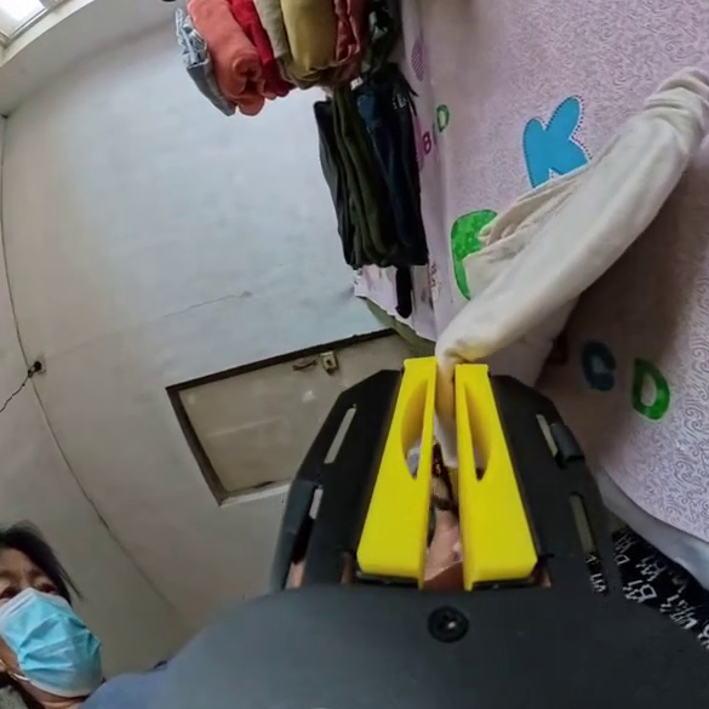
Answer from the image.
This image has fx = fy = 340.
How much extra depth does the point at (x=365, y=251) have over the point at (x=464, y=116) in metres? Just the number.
0.35
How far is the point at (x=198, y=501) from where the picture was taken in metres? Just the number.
2.56
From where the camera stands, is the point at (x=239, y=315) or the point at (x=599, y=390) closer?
point at (x=599, y=390)
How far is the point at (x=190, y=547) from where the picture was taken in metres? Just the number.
2.61
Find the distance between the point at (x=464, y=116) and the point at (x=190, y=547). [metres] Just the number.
3.40
